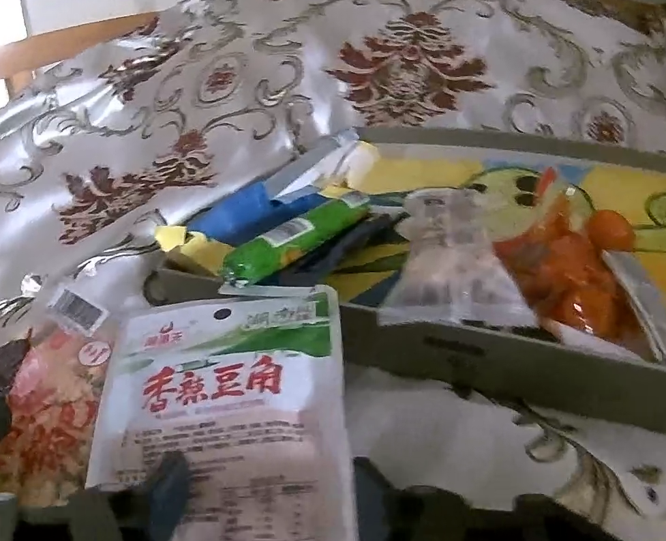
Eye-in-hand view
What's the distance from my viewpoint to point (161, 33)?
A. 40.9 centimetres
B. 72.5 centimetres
B
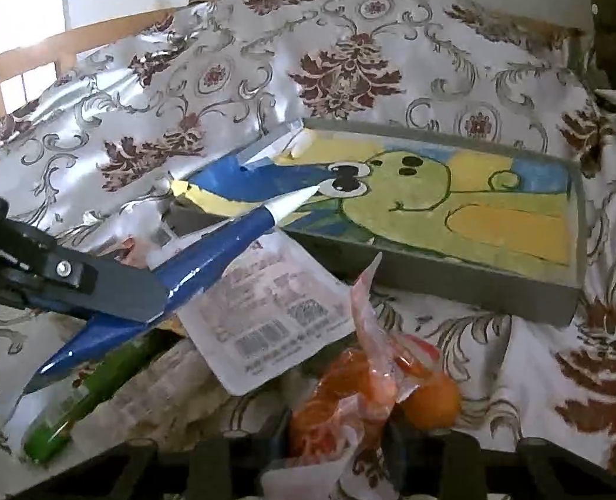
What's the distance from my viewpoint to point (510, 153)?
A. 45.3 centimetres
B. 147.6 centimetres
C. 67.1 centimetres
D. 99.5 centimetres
A
